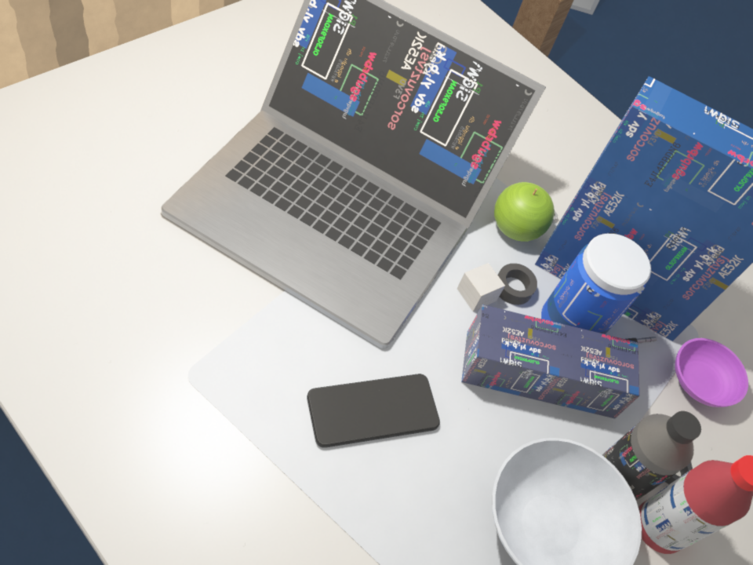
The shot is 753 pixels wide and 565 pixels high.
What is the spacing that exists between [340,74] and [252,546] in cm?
59.6

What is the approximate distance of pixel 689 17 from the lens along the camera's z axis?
275.8 cm

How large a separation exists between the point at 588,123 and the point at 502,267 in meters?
0.350

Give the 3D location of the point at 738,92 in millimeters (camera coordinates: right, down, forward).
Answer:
(1189, -625, 2577)

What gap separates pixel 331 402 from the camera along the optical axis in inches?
34.04

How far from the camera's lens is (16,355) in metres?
0.839

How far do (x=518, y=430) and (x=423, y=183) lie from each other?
34.4 centimetres

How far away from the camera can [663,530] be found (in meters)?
0.815

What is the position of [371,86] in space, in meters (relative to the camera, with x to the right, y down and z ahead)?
(-0.007, -0.254, 1.020)

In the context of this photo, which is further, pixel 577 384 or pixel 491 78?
pixel 491 78

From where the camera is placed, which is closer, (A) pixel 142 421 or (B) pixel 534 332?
(A) pixel 142 421

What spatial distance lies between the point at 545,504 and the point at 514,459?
0.066 meters

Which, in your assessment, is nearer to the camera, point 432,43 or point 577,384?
point 577,384

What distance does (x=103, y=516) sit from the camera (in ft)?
2.511

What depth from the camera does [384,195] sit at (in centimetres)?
103.5

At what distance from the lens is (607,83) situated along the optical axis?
2.479 metres

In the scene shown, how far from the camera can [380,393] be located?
88.2 centimetres
